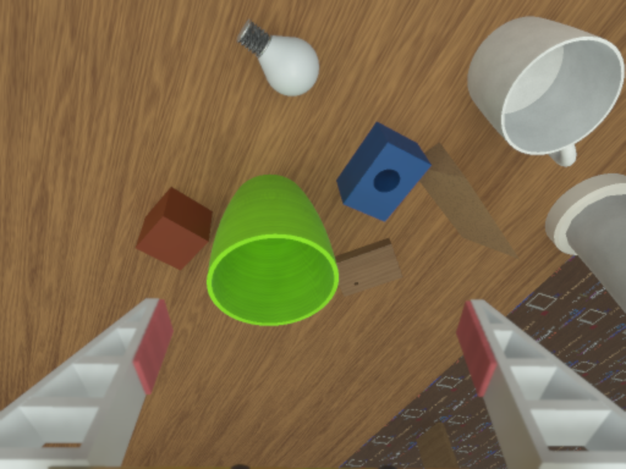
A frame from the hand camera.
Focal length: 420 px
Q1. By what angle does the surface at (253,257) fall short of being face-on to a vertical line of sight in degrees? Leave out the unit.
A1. 78

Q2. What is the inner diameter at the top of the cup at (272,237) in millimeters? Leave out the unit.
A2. 88

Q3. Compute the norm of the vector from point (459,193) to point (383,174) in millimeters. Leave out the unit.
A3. 64

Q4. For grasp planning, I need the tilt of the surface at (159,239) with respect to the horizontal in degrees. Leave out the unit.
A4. 0

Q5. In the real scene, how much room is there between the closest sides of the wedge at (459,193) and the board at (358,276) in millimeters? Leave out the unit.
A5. 56

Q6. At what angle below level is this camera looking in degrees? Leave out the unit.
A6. 50

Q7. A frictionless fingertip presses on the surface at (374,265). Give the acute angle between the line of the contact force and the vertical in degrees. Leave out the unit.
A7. 0

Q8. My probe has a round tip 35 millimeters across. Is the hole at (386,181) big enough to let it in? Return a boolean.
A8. false

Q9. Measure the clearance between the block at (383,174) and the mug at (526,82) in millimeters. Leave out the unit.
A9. 50

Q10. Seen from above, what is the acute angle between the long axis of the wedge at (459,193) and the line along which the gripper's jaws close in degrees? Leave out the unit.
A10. 51

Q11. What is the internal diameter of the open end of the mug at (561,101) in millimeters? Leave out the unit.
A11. 74

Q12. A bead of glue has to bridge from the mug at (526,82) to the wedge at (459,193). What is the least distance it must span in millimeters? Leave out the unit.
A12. 37

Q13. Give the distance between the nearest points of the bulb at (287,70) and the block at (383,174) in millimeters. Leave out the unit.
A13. 66

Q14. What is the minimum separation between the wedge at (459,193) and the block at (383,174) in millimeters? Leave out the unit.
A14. 5

